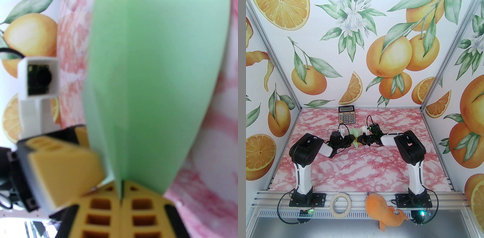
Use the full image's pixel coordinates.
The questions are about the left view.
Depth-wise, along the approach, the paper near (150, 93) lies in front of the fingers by 0.5 inches.
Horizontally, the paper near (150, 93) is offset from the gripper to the right.
